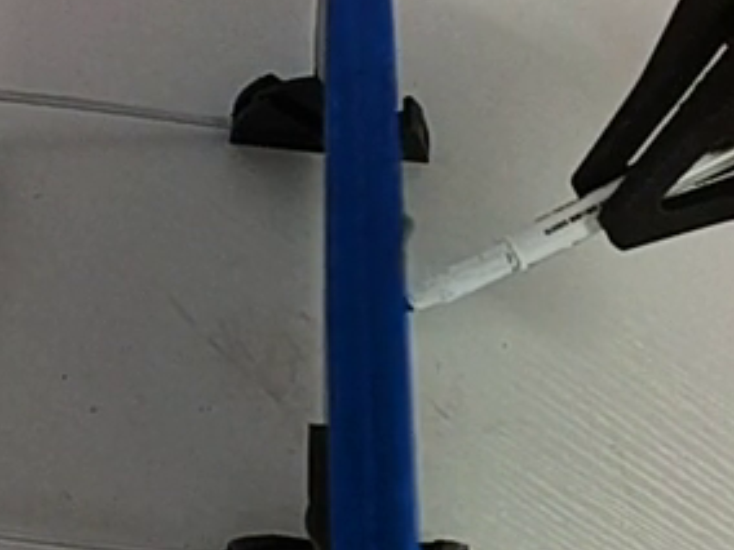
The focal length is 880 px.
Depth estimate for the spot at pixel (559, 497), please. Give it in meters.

0.294 m

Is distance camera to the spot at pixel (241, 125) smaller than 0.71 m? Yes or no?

yes

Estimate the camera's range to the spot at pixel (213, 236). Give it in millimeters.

305 mm

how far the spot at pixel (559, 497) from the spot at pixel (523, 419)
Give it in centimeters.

3.0 cm

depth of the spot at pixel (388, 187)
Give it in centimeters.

6.5 cm

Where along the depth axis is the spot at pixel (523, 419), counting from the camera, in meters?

0.303 m

